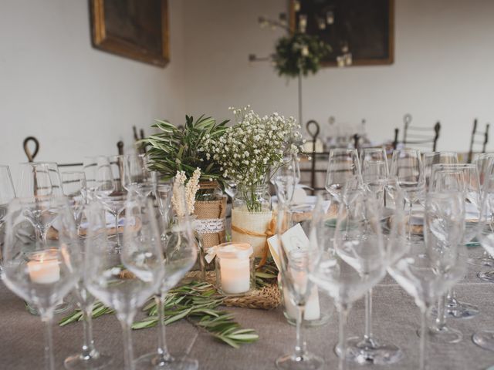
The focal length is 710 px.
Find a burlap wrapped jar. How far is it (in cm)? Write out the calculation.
Location: (252, 218)
Edges: (251, 186), (254, 256)
Apparent size = sqrt((254 - 251)^2 + (256 - 186)^2) = 70 px
Actual size ≈ 14.0 cm
Depth = focal length * actual size / apparent size = 710 * 14.0 / 70 = 142.0 cm
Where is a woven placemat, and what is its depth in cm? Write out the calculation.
Location: (251, 299)
Edges: (187, 277), (280, 303)
Apparent size = sqrt((280 - 187)^2 + (303 - 277)^2) = 97 px
Actual size ≈ 17.4 cm
Depth = focal length * actual size / apparent size = 710 * 17.4 / 97 = 127.4 cm
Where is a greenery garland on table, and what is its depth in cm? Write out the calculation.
Location: (193, 310)
Edges: (59, 322), (272, 282)
Apparent size = sqrt((272 - 59)^2 + (322 - 282)^2) = 217 px
Actual size ≈ 37.6 cm
Depth = focal length * actual size / apparent size = 710 * 37.6 / 217 = 123.0 cm
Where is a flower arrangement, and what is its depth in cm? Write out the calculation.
Location: (252, 147)
Edges: (219, 168), (296, 122)
Apparent size = sqrt((296 - 219)^2 + (168 - 122)^2) = 90 px
Actual size ≈ 18.1 cm
Depth = focal length * actual size / apparent size = 710 * 18.1 / 90 = 142.8 cm
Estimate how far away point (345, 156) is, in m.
1.687
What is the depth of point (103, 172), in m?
1.654
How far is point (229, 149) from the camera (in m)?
1.412
